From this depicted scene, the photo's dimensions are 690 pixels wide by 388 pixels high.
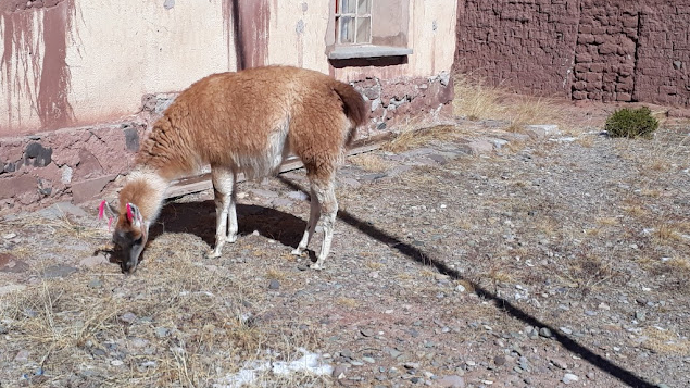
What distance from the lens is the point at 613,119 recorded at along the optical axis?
11.2 metres

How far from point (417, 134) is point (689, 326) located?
5757mm

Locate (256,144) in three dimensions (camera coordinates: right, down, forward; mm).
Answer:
(-636, -361, 5371)

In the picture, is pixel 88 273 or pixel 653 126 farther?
pixel 653 126

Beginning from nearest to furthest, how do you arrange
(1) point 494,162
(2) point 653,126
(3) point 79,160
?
(3) point 79,160, (1) point 494,162, (2) point 653,126

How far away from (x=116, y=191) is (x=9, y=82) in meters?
1.40

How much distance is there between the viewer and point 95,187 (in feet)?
21.5

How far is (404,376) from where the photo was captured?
12.9 feet

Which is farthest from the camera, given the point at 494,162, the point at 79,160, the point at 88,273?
the point at 494,162

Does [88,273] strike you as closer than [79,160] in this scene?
Yes

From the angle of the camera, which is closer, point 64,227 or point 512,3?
point 64,227

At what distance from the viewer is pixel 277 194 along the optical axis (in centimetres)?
735

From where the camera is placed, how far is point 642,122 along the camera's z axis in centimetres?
1096

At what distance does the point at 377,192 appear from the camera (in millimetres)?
7551

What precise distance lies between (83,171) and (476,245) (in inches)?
136

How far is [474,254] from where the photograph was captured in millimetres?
5964

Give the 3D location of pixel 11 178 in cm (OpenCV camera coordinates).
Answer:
(-265, -12, 591)

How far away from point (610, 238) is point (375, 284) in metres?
2.46

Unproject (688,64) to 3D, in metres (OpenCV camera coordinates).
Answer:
(5.90, -2.22, 12.77)

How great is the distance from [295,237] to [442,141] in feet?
14.3

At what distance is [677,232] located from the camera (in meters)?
6.66

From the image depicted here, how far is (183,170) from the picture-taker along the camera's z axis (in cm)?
557

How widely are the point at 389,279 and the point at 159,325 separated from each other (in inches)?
68.4
